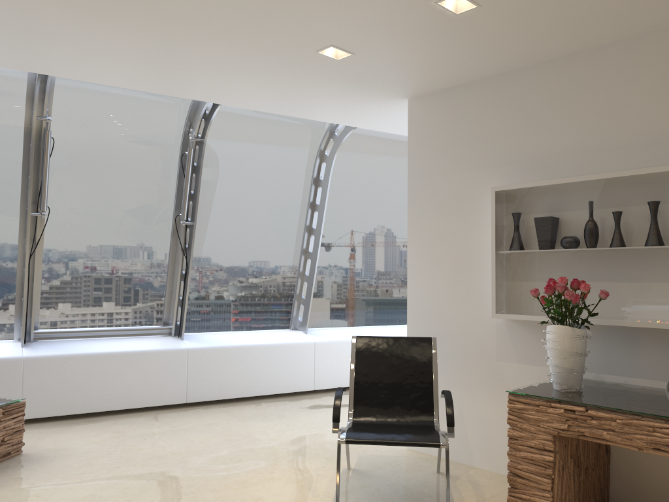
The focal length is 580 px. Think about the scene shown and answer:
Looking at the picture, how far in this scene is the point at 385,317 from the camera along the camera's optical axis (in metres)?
8.08

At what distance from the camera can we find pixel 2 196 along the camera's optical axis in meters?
5.43

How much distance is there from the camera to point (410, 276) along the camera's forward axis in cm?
479

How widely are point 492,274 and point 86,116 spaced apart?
13.3 feet

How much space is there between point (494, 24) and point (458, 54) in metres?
0.48

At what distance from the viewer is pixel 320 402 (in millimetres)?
6492

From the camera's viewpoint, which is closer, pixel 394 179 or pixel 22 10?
pixel 22 10

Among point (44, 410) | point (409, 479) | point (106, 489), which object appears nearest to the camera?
point (106, 489)

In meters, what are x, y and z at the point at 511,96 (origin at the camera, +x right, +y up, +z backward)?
(1.28, 1.12, -4.19)

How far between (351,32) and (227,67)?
3.52 ft

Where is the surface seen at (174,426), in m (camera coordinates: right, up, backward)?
(-1.49, -1.62, -5.37)

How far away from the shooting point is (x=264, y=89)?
4.69 metres

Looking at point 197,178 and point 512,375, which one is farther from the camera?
point 197,178

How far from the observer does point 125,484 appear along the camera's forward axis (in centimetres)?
386

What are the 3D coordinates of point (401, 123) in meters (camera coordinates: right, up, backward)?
(0.65, 1.24, -5.64)

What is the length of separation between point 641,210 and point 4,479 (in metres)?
4.43

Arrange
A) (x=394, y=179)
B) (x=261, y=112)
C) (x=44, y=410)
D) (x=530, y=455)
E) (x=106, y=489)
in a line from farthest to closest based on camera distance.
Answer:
(x=394, y=179) > (x=261, y=112) > (x=44, y=410) > (x=106, y=489) > (x=530, y=455)

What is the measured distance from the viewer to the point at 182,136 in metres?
6.07

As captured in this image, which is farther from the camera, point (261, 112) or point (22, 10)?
point (261, 112)

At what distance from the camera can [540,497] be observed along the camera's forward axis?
311 centimetres

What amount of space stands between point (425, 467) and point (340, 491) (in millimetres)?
802

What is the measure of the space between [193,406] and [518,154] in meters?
4.21

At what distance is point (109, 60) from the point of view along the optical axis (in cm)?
409
